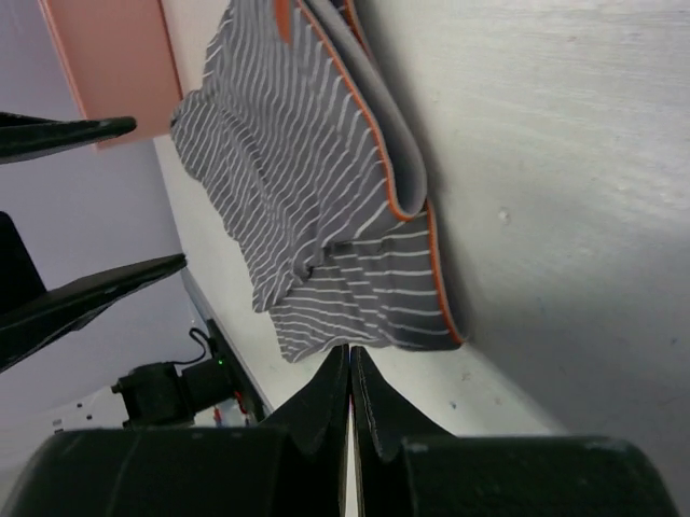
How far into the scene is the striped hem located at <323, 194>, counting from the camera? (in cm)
17.5 centimeters
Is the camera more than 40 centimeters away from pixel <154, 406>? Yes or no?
yes
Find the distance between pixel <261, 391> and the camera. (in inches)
20.5 inches
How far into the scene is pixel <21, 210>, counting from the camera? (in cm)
61.8 centimeters
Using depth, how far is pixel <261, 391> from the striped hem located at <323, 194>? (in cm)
40.5 centimeters
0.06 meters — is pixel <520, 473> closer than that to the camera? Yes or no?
yes
